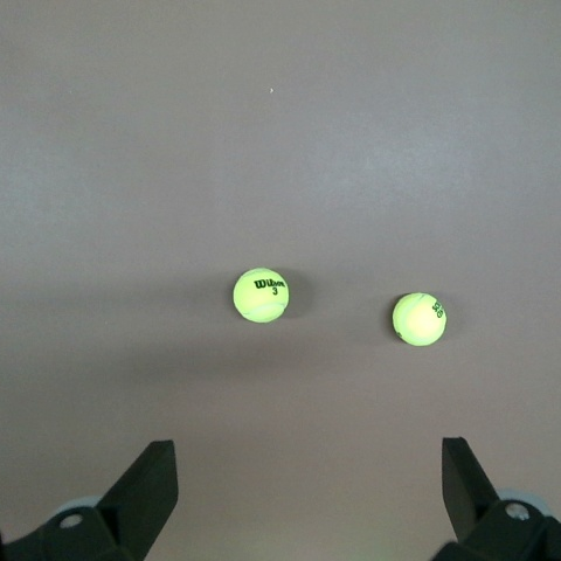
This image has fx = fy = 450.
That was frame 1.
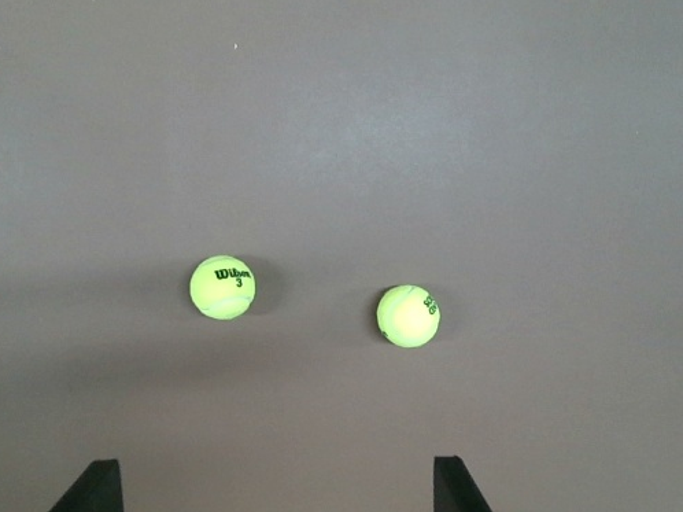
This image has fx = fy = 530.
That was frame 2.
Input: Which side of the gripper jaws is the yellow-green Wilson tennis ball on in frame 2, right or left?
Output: left
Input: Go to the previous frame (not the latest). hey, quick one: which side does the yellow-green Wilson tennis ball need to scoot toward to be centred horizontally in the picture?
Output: left
